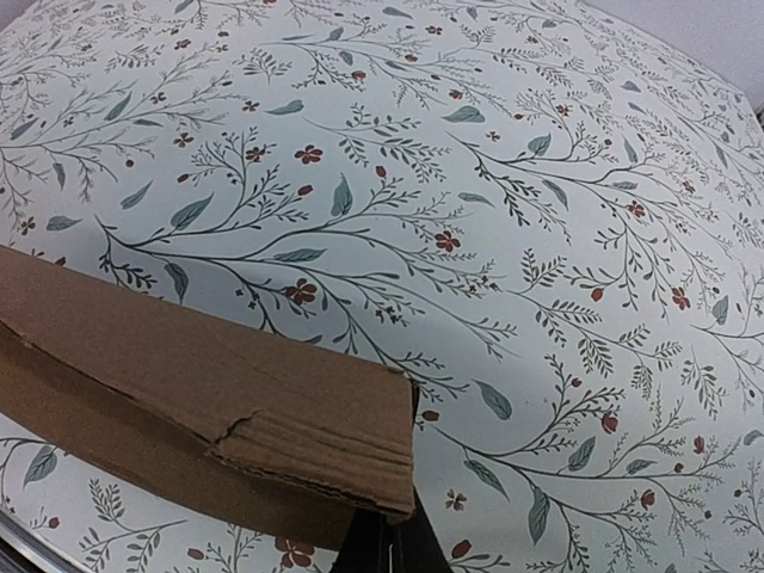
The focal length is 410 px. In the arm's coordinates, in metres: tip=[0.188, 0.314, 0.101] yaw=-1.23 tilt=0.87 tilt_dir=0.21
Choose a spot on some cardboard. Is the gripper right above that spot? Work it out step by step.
Cardboard: at (271, 435)
Going straight down, the gripper lands at: (388, 493)
Gap right in the picture ≈ -0.027 m
Gap up in the picture ≈ 0.014 m
Picture right, in the arm's axes = (cos(yaw), sin(yaw)) = (cos(-1.23), sin(-1.23)) = (0.334, -0.942)
Picture up, in the arm's axes = (-sin(yaw), cos(yaw)) = (0.942, 0.334)
Move = gap right × picture right + gap up × picture up = -0.027 × (0.334, -0.942) + 0.014 × (0.942, 0.334) = (0.004, 0.030) m
New position = tip + move = (0.188, 0.314) + (0.004, 0.030) = (0.192, 0.344) m
Distance to move = √(0.004² + 0.030²) = 0.030 m
Lined up (within 0.02 m)? 0.030 ≥ 0.02, so no
